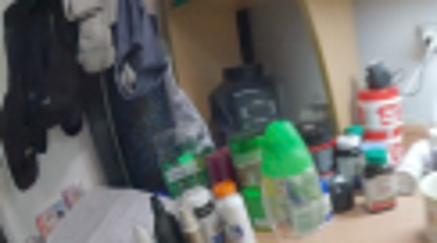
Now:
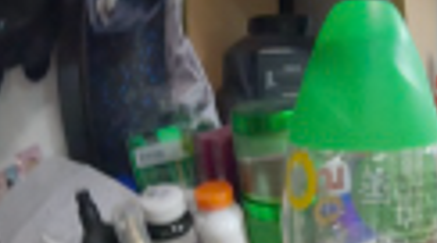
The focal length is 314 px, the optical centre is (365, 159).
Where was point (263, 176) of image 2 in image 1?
[251, 174]
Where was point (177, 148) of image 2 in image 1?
[193, 166]
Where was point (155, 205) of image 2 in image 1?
[193, 198]
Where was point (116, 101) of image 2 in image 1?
[143, 142]
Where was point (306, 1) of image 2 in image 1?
[261, 40]
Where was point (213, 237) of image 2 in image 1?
[228, 210]
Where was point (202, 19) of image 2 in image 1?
[188, 72]
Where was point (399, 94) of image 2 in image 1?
[286, 139]
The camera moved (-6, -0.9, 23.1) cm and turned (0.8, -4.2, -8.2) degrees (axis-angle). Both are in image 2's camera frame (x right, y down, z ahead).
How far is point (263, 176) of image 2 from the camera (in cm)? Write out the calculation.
Match in image 1: (251, 174)
Lens distortion: too large to triangulate
Estimated depth: about 27.6 cm
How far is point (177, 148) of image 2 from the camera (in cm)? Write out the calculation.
Match in image 1: (193, 166)
Lens distortion: too large to triangulate
Estimated depth: about 33.2 cm
